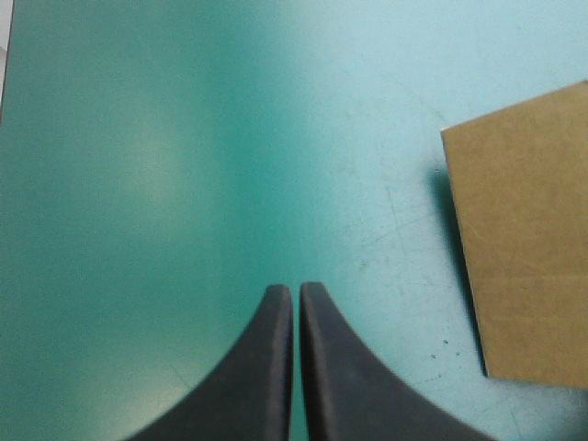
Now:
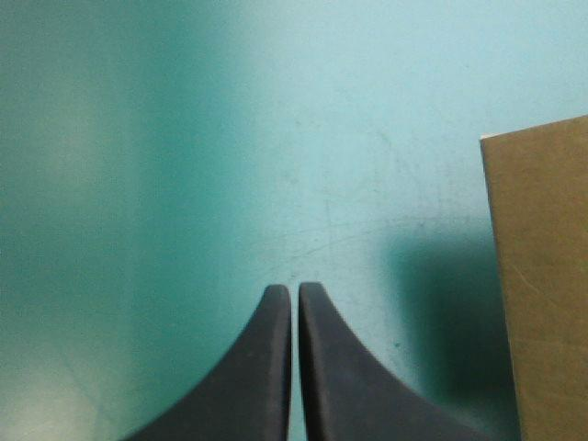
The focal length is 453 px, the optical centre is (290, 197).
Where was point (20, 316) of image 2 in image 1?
[123, 324]
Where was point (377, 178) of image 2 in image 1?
[436, 157]
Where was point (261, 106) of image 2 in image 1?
[311, 104]
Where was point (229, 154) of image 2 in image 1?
[287, 155]
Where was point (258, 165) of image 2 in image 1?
[316, 162]
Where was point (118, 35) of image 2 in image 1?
[173, 62]
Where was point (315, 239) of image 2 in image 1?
[381, 225]
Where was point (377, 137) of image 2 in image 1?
[431, 116]
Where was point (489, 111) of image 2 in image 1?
[549, 70]
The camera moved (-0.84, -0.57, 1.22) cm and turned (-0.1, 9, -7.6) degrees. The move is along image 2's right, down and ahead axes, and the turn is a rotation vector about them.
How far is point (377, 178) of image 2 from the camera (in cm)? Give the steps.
Match in image 1: (436, 157)
Lens distortion: small
With the camera's turn undone = (436, 157) rotated by (0.1, -9, 7.6) degrees = (365, 172)
Shift in x = 365 - 377 = -12 px
Pixels from centre = 365 - 290 = 75 px
Depth = (focal length * move right - pixels from centre * move ahead) / shift = (453 * (-0.84) - 75 * 1.22) / (-12) = (-380.52 - 91.5) / (-12) = -472.02 / (-12) = 39.3 cm
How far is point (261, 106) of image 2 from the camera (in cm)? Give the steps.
Match in image 1: (311, 104)
Lens distortion: small
With the camera's turn undone = (311, 104) rotated by (0.1, -9, 7.6) degrees = (252, 102)
Shift in x = 252 - 261 = -9 px, too small to triangulate
Depth: about 39.1 cm
